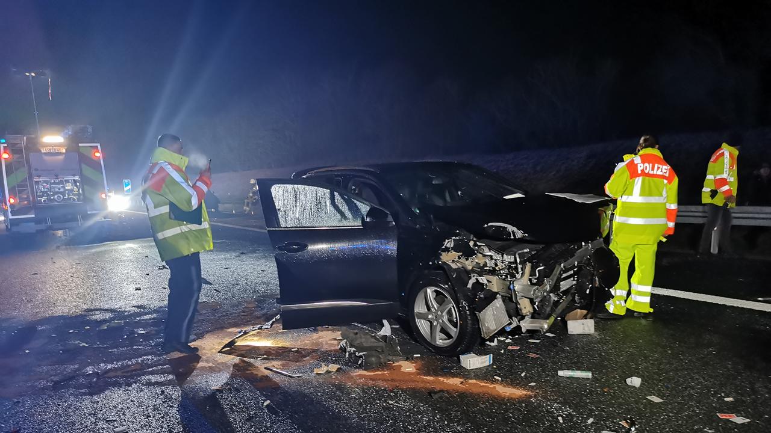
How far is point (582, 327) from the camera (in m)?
4.553
